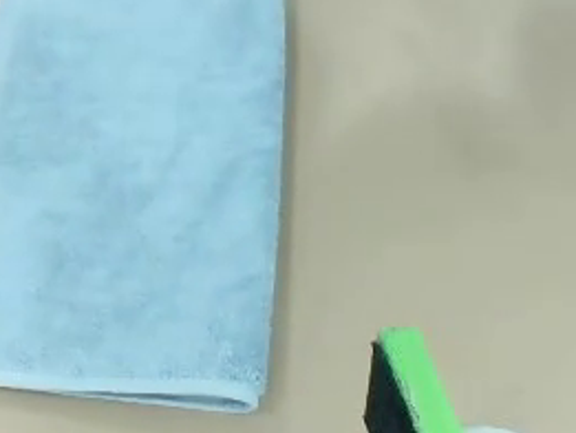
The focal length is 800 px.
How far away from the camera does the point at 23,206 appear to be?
1.289 ft

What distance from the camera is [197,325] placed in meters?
0.372

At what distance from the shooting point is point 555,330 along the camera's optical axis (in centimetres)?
40.8

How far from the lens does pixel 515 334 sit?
40.4 cm

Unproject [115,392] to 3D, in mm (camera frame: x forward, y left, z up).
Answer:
(353, 76, -81)

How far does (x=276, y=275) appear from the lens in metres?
0.402

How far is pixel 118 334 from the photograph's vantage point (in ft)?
1.205

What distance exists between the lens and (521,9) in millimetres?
523

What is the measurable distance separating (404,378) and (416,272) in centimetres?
28.6

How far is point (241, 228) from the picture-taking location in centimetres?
40.3

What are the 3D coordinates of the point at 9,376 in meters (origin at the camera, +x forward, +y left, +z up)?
(0.351, 0.127, -0.076)

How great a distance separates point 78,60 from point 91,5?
45mm

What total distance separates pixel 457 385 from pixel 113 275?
0.177 meters

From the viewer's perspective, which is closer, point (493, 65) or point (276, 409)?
point (276, 409)

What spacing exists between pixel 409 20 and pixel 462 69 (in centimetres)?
4.8

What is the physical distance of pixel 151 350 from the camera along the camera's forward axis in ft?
1.201

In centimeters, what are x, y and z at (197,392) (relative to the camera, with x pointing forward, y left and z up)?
(35.6, 3.9, -8.0)

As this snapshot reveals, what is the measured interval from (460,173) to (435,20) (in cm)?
11.5

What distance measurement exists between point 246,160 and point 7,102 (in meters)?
0.137
